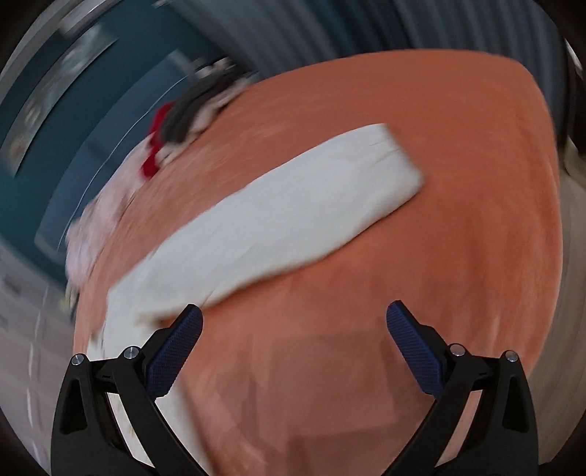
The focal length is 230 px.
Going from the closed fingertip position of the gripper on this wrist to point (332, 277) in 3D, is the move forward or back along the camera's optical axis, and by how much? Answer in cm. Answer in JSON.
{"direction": "forward", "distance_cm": 5.4}

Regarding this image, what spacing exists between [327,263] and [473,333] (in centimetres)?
13.2

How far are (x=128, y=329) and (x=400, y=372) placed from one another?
1.324 feet

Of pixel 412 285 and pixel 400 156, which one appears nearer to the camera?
pixel 412 285

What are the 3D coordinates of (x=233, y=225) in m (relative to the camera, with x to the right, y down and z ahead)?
(-0.074, -0.016, 0.280)

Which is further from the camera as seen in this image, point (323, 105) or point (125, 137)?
point (125, 137)

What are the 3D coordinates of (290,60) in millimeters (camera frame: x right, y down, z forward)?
(-7, -1172, 1151)

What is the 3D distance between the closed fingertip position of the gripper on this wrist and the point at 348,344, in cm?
5.9

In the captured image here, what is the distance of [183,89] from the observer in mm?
1303

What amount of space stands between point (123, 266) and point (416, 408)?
0.769 meters

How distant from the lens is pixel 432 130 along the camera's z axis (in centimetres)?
22.1

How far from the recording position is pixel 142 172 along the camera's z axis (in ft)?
3.425

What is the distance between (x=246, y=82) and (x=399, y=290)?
4.003 ft

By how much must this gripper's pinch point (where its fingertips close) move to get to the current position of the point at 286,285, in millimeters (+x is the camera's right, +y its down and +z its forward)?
(-6, 6, 73)

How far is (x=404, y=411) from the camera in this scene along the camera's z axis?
0.099 metres

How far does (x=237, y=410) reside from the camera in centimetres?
15.4

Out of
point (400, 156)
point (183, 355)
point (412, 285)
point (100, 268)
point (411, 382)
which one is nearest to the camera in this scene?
point (183, 355)

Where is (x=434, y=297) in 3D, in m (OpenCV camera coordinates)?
(0.100, 0.042, 0.132)

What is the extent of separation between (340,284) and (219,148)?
0.548m

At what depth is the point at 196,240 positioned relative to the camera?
1.011ft

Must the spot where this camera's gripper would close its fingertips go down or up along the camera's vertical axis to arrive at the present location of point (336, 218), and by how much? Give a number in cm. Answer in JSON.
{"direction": "up", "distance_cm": 5.4}

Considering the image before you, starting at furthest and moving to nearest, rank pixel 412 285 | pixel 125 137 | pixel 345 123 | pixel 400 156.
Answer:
pixel 125 137, pixel 345 123, pixel 400 156, pixel 412 285

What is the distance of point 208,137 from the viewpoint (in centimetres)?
74.6

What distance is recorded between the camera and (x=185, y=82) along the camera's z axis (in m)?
1.292

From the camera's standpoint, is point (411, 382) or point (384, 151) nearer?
point (411, 382)

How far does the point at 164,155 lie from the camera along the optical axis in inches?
35.88

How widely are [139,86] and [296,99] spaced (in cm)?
155.9
